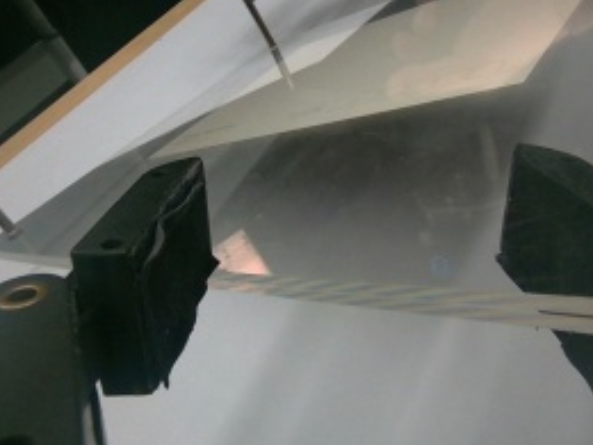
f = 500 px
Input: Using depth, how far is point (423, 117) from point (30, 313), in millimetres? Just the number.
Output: 224
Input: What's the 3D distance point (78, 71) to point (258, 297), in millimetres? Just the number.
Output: 1858
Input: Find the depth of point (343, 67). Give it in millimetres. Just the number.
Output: 331
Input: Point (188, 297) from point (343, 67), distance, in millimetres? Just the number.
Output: 266
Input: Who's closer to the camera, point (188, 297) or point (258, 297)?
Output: point (188, 297)
